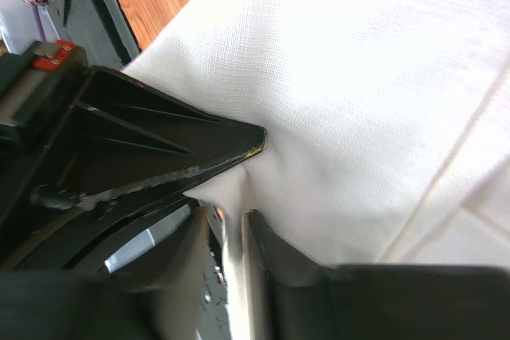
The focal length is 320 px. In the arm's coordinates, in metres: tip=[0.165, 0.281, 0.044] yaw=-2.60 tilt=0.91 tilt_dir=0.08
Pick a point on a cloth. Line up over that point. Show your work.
Cloth: pixel (391, 87)
Where the gripper would land: (224, 214)
Offset right in the picture ≈ 0.050 m
Offset up in the picture ≈ 0.063 m
Picture right, in the arm's axes = (cos(yaw), sin(yaw)) = (cos(-2.60), sin(-2.60)) = (-0.857, -0.516)
Picture up, in the arm's axes = (-sin(yaw), cos(yaw)) = (0.516, -0.857)
Move = offset right × picture right + offset up × picture up = 0.050 × (-0.857, -0.516) + 0.063 × (0.516, -0.857) = (-0.010, -0.080) m
Goal = tip + move = (0.165, 0.281) + (-0.010, -0.080) = (0.155, 0.201) m
Length of the move = √((-0.010)² + (-0.080)²) = 0.081 m
Already lined up (within 0.02 m)? 0.081 ≥ 0.02, so no
